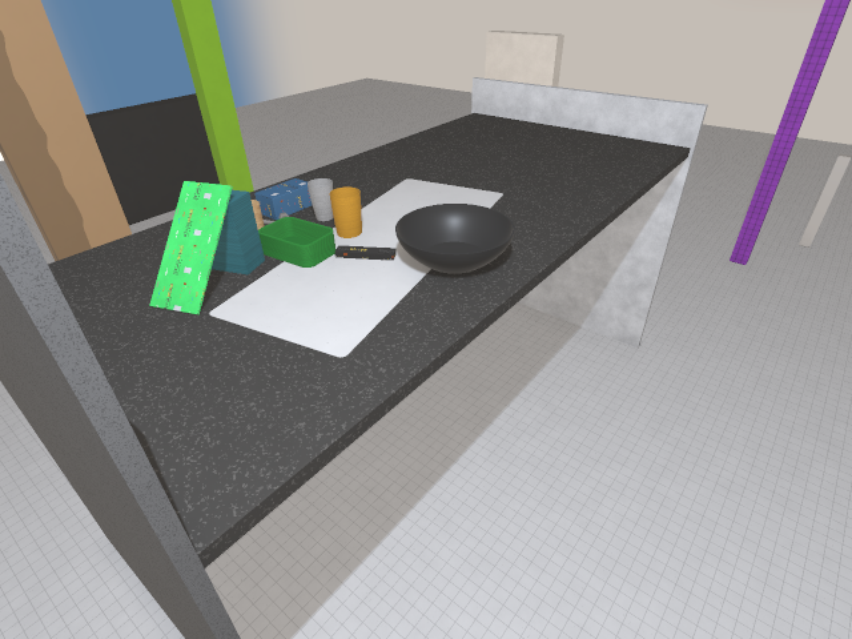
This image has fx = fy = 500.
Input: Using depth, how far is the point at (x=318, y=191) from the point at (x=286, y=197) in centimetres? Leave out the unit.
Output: 10.1
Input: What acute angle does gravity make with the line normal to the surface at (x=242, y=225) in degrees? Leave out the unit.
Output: 89
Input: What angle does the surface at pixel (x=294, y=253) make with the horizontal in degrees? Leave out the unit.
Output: 90
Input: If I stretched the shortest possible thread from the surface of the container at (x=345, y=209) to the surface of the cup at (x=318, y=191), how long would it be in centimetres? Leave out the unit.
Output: 4.6
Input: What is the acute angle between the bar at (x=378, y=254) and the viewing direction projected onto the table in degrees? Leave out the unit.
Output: 81
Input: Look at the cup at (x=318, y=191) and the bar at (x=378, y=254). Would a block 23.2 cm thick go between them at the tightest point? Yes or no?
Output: no
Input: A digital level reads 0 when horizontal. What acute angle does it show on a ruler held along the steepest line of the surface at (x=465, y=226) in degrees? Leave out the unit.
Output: 48
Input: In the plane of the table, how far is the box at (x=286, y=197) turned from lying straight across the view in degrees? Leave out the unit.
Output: 51
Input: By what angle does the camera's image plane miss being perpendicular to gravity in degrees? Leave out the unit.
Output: 55
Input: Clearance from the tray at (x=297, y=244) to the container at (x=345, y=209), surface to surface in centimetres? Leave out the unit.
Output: 4.3
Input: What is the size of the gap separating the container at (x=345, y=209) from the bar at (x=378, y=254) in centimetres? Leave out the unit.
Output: 5.6
